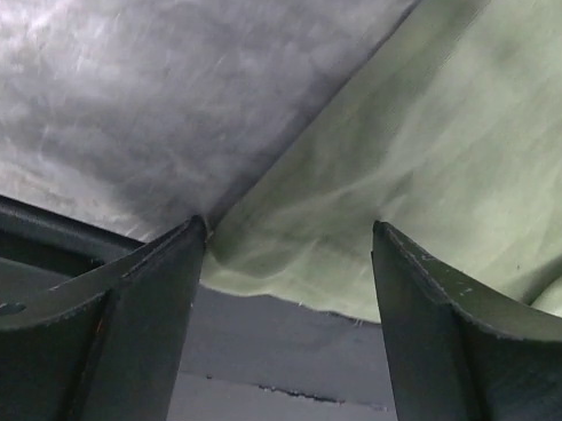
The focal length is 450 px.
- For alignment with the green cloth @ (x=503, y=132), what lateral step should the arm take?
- 6.9 cm right
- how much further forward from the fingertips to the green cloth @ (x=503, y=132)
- Roughly 1.8 cm
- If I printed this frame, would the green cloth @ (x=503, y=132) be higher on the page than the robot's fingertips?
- Yes
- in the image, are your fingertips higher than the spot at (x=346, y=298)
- Yes
